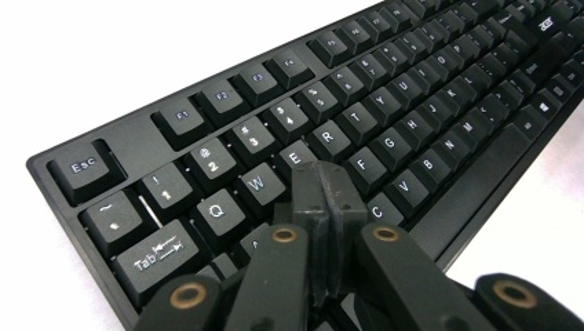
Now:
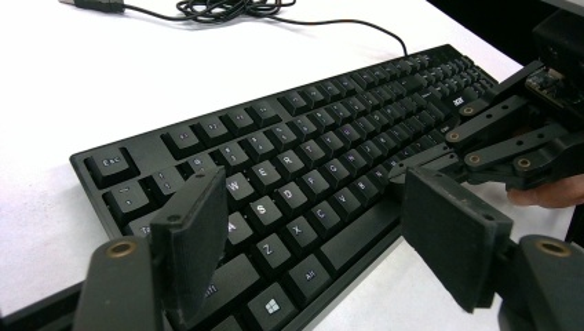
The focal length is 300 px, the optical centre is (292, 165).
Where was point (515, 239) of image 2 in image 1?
out of view
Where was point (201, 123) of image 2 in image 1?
[205, 92]
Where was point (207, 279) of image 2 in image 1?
on the gripper
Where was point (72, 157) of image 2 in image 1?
[29, 162]
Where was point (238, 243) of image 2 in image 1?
hidden
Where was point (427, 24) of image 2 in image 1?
out of view
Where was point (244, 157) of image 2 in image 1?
[269, 139]
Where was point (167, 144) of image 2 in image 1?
[160, 128]
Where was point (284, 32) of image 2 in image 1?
out of view
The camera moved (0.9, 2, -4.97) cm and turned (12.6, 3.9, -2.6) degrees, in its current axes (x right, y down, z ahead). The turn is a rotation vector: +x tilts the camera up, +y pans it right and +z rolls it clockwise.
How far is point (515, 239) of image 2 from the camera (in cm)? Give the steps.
Match in image 1: out of view, so can't triangulate
Estimated depth: about 23.3 cm
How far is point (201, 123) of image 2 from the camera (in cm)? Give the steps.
Match in image 1: (205, 92)
Lens distortion: small
With the camera's turn undone = (205, 92) rotated by (-12.6, -3.9, 2.6) degrees = (187, 154)
Parallax in y = 154 - 123 = 31 px
Pixels from centre = 154 - 165 = -11 px
Depth = (focal length * move down - pixels from centre * move ahead) / parallax = (300 * 2 - (-11) * (-4.97)) / 31 = (600 - 54.67) / 31 = 545.33 / 31 = 17.6 cm
